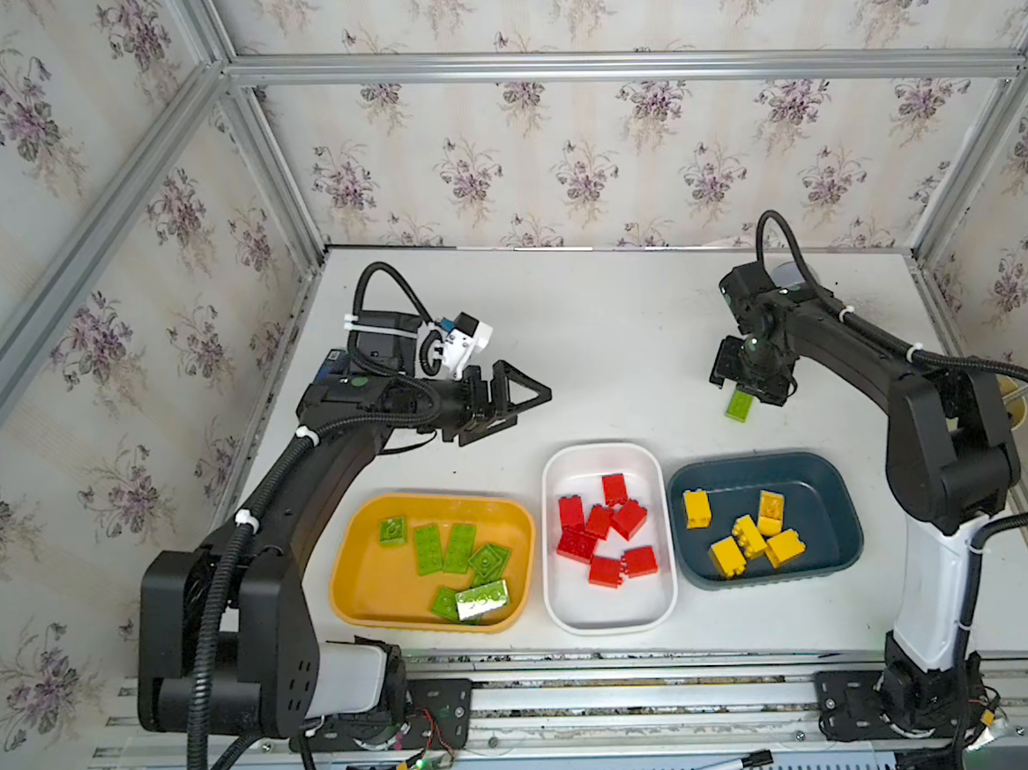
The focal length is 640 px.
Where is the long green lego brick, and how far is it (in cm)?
(428, 538), 86.6 cm
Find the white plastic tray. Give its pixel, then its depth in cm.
(609, 506), 89.9 cm
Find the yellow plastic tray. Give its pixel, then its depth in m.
(376, 584), 0.833 m
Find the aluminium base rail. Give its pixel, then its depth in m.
(699, 741), 0.733 m
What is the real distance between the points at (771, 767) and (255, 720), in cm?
56.2
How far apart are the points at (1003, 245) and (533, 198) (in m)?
0.82
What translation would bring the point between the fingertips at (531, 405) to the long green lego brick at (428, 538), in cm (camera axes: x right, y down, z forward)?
-14.5, 18.8, 6.4
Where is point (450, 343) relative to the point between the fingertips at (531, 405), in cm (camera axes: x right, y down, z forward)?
-9.5, -7.9, -2.4
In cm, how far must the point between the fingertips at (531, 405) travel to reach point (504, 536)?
20.9
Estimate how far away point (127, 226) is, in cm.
73.9
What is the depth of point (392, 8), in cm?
96.9
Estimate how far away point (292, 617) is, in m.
0.43
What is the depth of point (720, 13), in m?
0.97
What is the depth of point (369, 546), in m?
0.86
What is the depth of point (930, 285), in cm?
126.5
